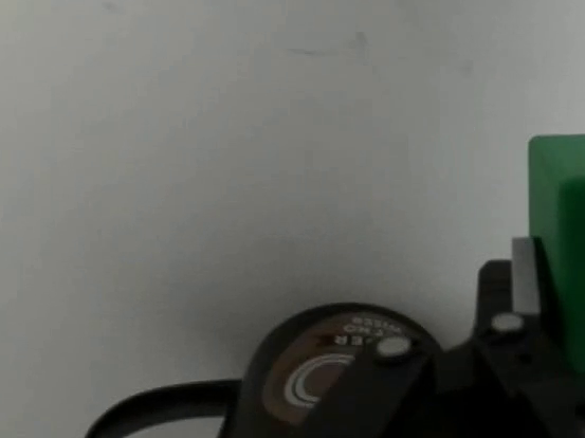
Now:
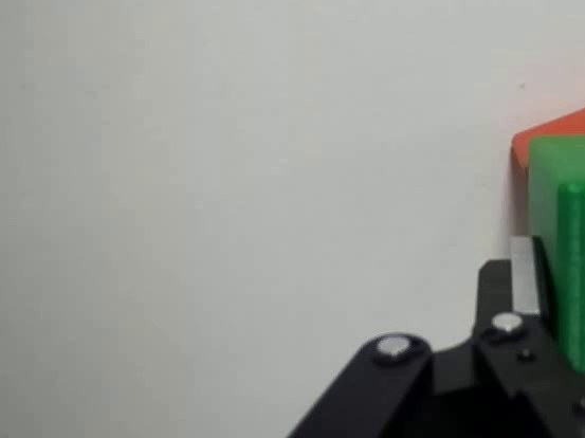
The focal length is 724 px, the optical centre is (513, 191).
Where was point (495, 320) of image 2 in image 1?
on the gripper
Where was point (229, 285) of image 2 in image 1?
out of view
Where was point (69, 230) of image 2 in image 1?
out of view
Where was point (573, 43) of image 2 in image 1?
out of view
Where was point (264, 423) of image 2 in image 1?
out of view
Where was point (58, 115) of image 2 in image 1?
out of view
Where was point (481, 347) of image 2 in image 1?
on the gripper
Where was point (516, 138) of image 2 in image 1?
out of view
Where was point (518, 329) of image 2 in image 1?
on the gripper
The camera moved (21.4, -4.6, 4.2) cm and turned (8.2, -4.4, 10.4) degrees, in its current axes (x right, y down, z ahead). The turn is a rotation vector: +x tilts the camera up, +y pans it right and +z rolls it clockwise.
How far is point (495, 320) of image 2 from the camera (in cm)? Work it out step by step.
Same point in image 1: it moves with the camera, so can't triangulate
Estimated depth: about 12.8 cm
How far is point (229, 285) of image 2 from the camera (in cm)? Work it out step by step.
Same point in image 1: out of view, so can't triangulate
Estimated depth: about 23.4 cm
